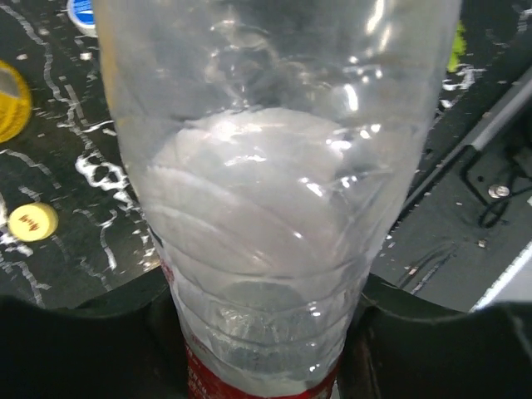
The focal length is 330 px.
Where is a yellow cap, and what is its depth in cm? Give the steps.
Location: (32, 222)
Opposite edges: (30, 203), (36, 240)
Size in the image = √((36 - 30)² + (240 - 203)²) = 37 px
Actual size ≈ 3.0 cm
Depth = focal length · actual size / size in the image = 330 · 3.0 / 37 = 26.8 cm
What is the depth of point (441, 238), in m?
0.316
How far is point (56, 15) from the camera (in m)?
0.261
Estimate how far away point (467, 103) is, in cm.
32.5
